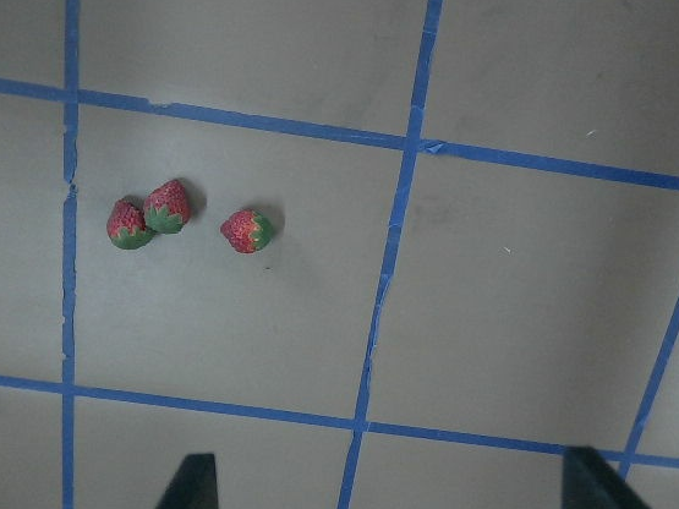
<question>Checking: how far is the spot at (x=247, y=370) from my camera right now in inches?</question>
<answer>~18.1 in</answer>
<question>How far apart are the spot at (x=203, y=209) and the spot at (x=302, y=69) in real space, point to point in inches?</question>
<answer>~4.9 in</answer>
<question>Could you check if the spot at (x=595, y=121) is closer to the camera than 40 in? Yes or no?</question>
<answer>yes</answer>
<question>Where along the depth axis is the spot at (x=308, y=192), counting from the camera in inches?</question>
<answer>~16.5 in</answer>
